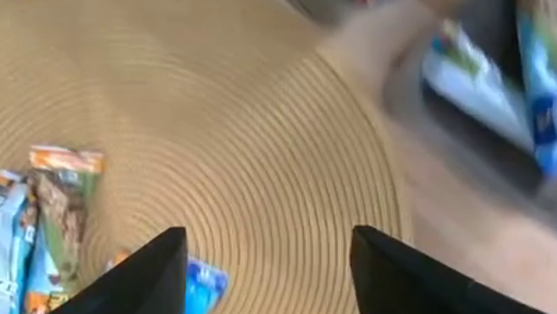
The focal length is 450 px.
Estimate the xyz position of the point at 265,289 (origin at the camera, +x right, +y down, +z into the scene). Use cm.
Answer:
(-0.9, 8.6, 29.3)

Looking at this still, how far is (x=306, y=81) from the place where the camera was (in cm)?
29.1

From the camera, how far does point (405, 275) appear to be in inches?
3.15

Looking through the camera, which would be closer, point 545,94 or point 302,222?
point 545,94

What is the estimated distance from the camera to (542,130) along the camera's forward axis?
25.1 centimetres

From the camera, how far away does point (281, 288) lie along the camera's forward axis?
29.4 centimetres

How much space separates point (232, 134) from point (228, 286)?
0.323 feet

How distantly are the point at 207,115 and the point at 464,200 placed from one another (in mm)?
172

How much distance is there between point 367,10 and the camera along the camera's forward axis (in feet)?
0.959

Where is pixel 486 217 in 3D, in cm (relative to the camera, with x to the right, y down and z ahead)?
(13.0, 3.8, 30.3)

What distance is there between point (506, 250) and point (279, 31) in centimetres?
20.0

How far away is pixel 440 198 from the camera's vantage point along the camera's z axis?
30.1 centimetres

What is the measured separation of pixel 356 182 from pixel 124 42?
172mm

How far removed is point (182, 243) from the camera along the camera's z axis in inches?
3.74

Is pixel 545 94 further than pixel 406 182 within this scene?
No

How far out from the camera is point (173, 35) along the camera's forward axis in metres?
0.283

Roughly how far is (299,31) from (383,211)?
4.94 inches

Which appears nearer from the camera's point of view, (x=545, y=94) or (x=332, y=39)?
(x=545, y=94)

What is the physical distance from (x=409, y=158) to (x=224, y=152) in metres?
0.117

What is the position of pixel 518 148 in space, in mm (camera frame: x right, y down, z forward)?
(148, -5, 301)

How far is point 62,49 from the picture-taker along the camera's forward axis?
277mm
